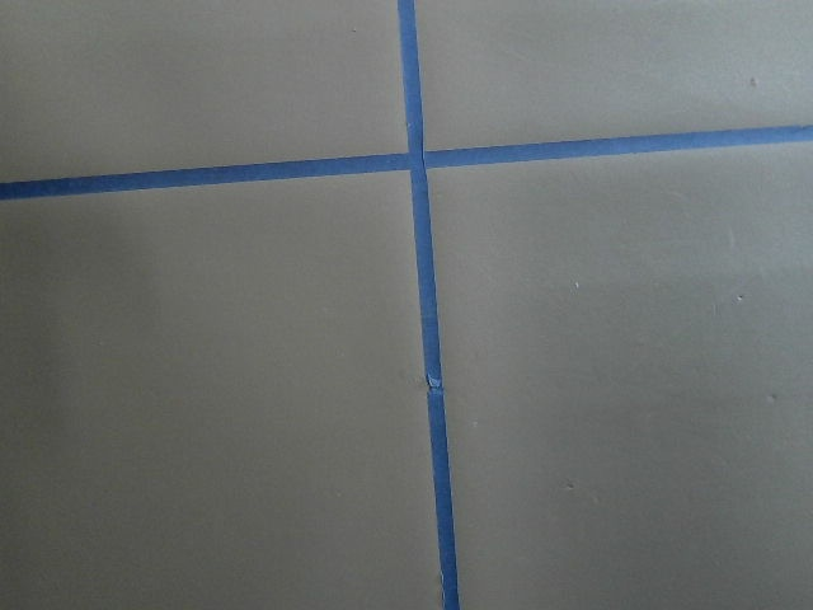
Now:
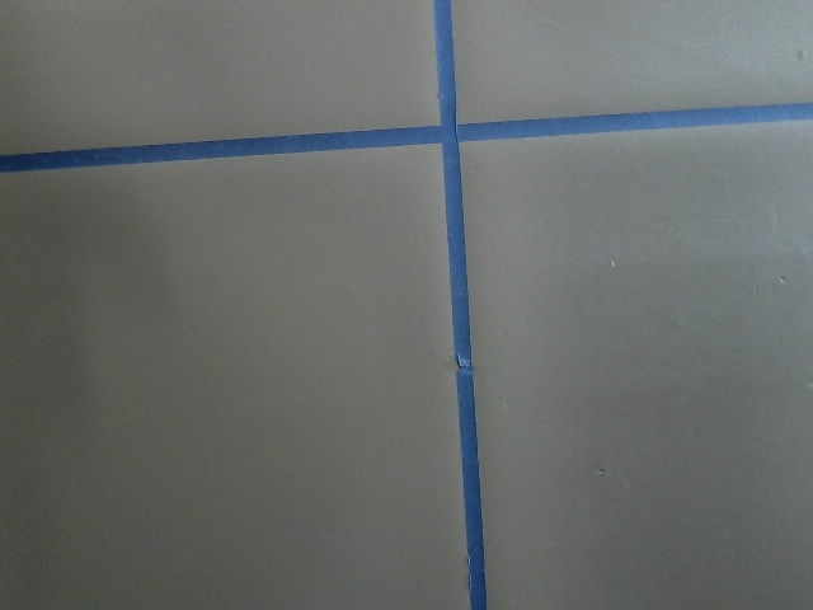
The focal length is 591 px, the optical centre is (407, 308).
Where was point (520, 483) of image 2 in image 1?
[490, 500]
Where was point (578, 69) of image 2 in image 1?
[540, 97]
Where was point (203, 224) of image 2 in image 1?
[178, 250]
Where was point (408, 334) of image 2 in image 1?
[379, 356]
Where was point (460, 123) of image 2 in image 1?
[427, 151]
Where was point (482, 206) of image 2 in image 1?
[449, 230]
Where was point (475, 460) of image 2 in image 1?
[447, 478]
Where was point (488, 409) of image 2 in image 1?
[458, 428]
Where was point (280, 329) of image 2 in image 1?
[253, 352]
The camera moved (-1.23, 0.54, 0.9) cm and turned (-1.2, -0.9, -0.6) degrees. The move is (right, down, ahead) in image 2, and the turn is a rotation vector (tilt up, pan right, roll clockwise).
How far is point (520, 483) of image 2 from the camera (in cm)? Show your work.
In image 1: (490, 500)
Lens distortion: small
With the camera's turn undone = (490, 500) rotated by (1.2, 0.9, 0.6) degrees = (497, 488)
Parallax in x = 497 - 520 = -23 px
Pixels from centre = 497 - 407 = 90 px
Depth = (focal length × move right - pixels from centre × move ahead) / parallax = (591 × (-1.23) - 90 × 0.9) / (-23) = (-726.93 - 81) / (-23) = -807.93 / (-23) = 35.1 cm
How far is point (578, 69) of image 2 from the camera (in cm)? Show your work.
In image 1: (540, 97)
Lens distortion: small
With the camera's turn undone = (540, 97) rotated by (1.2, 0.9, 0.6) degrees = (553, 84)
Parallax in x = 553 - 578 = -25 px
Pixels from centre = 553 - 407 = 146 px
Depth = (focal length × move right - pixels from centre × move ahead) / parallax = (591 × (-1.23) - 146 × 0.9) / (-25) = (-726.93 - 131.4) / (-25) = -858.33 / (-25) = 34.3 cm
